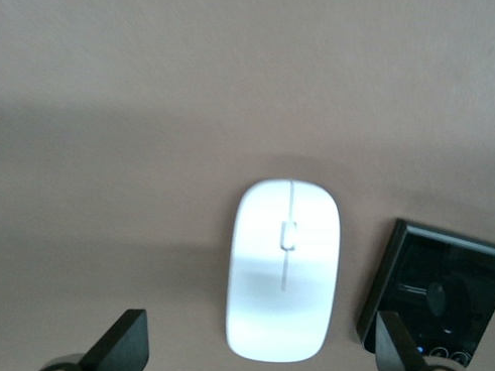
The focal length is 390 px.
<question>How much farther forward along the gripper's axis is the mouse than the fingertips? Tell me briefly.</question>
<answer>Estimated 0.037 m.</answer>
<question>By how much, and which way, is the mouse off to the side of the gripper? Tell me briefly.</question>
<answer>Around 0.009 m to the right.</answer>
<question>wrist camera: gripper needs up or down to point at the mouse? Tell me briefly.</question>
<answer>Up, as the camera sees it.</answer>
